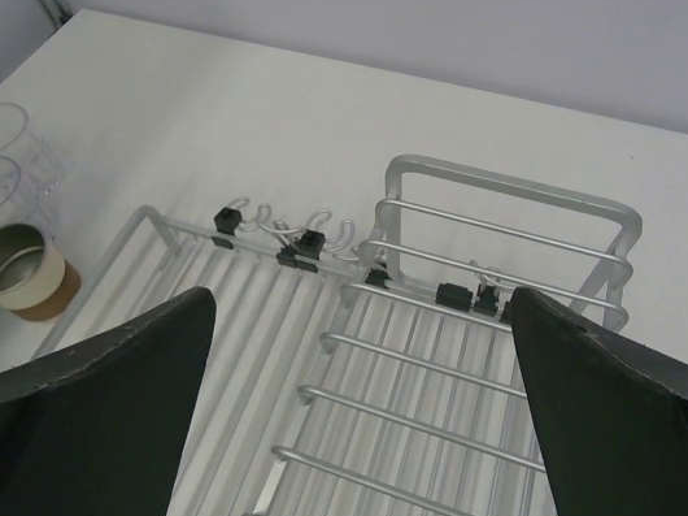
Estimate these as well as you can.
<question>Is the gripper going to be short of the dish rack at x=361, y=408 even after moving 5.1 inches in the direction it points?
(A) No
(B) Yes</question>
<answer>A</answer>
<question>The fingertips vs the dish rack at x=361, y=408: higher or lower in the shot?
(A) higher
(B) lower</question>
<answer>A</answer>
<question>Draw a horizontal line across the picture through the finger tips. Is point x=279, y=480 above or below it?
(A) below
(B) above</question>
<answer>A</answer>
